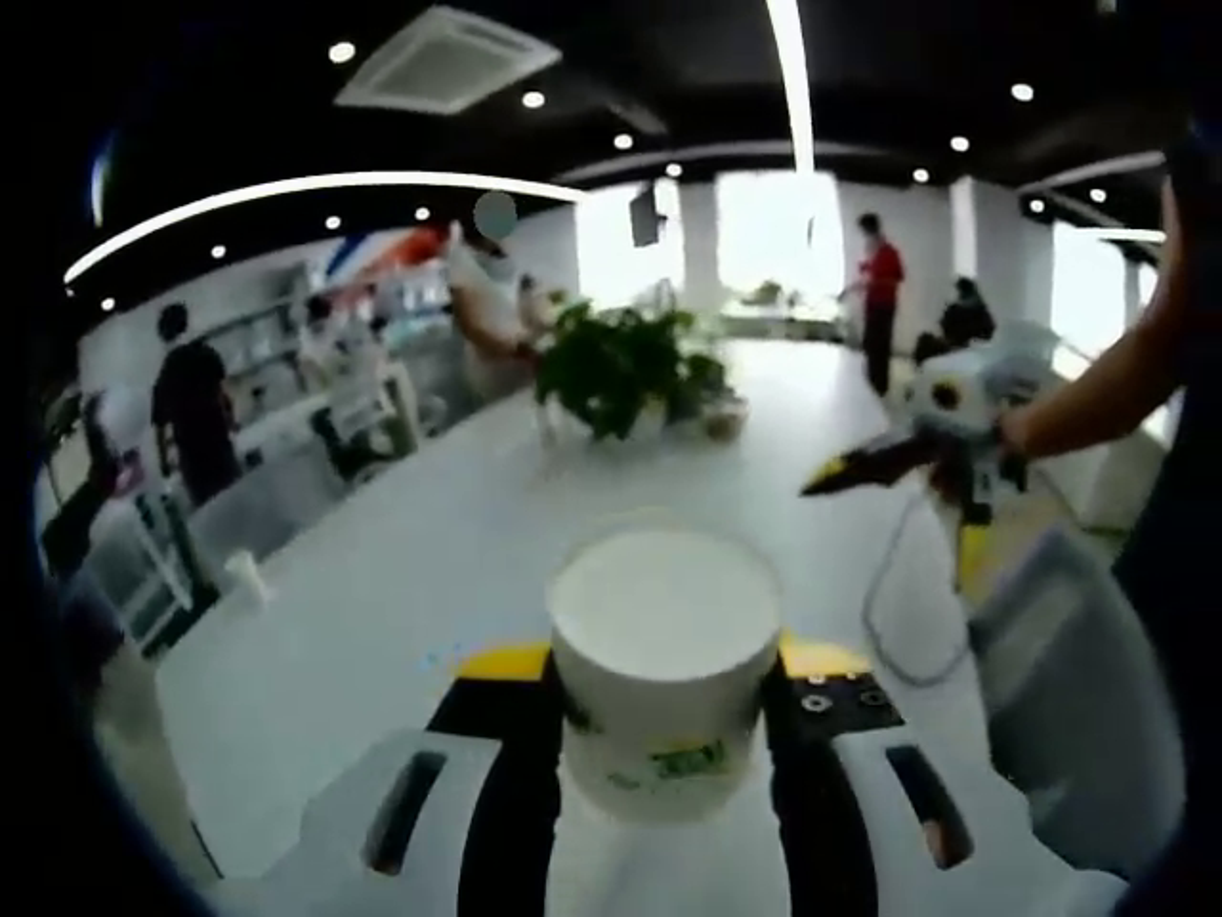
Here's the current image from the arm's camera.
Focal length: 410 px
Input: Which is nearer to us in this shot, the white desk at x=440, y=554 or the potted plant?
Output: white desk
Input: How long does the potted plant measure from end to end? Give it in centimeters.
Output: 38.1
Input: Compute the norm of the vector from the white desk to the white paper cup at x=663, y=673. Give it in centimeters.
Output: 60.5
